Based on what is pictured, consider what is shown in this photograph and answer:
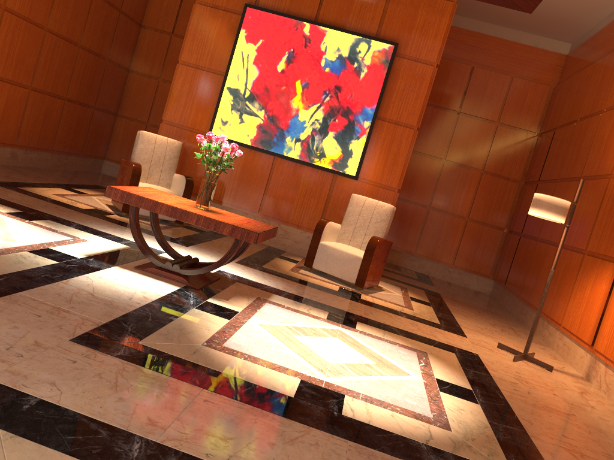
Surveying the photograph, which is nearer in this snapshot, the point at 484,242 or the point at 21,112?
the point at 21,112

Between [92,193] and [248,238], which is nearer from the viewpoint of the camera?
[248,238]

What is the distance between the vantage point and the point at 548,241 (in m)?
6.59

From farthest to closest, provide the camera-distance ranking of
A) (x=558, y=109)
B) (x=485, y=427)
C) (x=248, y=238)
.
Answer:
(x=558, y=109) > (x=248, y=238) > (x=485, y=427)

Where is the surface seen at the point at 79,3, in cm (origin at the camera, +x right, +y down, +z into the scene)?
(-319, -288, 746)

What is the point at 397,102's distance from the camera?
21.5 ft

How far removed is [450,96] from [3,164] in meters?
6.63

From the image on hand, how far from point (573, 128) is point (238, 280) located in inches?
195

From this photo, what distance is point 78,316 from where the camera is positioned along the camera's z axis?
8.83 feet

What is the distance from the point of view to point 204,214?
3.82 metres

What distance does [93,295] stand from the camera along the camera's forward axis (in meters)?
3.06

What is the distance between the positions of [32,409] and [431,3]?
6157 millimetres

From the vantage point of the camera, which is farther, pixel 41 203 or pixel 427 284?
pixel 427 284

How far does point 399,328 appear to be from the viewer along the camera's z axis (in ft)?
14.7

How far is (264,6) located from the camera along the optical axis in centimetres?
674

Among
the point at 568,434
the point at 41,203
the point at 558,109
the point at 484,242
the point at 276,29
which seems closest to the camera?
the point at 568,434

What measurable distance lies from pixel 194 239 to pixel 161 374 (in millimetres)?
3463

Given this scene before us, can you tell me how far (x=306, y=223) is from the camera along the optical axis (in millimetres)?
6735

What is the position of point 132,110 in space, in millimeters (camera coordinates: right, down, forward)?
(-3049, -1722, 9301)

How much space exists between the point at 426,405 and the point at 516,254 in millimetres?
5368

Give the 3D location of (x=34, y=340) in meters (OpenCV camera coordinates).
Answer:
(-1.17, 0.57, 2.29)

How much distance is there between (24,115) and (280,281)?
4.52 metres

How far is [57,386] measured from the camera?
6.47 feet
